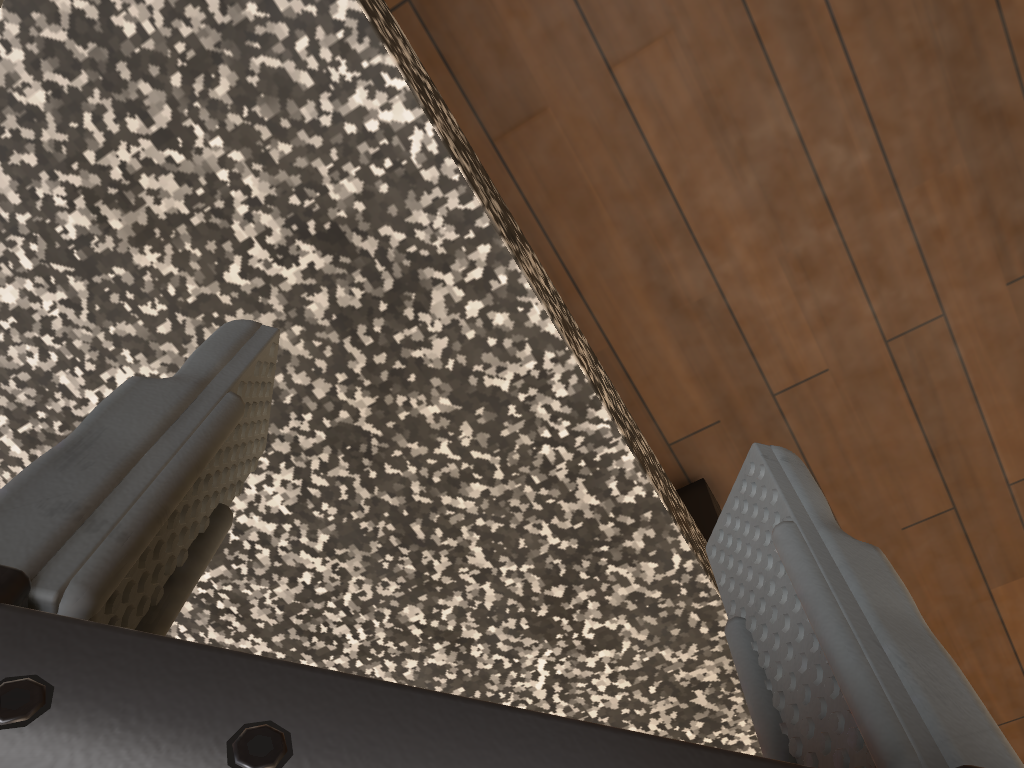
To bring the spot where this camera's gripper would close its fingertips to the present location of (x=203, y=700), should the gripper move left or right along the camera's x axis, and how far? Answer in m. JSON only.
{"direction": "left", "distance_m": 0.023}

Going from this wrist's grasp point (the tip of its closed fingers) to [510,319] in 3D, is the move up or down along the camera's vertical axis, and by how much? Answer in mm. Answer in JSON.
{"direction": "up", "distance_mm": 41}

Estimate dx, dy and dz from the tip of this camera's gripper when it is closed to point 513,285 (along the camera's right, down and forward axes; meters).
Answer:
(0.002, -0.055, 0.175)

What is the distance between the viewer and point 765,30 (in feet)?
3.134

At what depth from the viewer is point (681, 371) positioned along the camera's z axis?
1.164 metres

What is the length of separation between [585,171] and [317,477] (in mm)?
771

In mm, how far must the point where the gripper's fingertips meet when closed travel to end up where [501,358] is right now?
192

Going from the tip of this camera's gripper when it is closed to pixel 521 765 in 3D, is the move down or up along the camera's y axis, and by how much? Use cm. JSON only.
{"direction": "down", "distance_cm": 1.8}

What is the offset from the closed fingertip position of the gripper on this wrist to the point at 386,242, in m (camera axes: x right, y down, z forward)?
(-0.053, -0.073, 0.168)

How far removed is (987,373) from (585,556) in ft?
3.391

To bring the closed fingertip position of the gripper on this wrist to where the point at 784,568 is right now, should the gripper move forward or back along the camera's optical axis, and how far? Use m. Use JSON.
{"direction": "back", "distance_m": 0.027}

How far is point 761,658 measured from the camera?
0.125 m

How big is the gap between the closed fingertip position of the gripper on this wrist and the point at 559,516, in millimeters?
235

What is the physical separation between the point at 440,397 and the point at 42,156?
194mm

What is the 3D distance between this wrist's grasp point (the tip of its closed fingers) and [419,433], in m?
0.213

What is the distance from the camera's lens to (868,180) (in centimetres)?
103.2

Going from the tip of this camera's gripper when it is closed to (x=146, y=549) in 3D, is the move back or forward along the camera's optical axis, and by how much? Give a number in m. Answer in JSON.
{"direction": "back", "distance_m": 0.055}

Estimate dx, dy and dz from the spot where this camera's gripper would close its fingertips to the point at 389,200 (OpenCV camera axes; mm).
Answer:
(-50, -89, 160)

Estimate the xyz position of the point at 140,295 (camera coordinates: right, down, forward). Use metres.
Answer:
(-0.166, -0.039, 0.335)

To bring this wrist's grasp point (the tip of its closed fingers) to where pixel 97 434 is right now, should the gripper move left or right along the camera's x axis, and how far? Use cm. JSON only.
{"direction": "left", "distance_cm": 5.4}
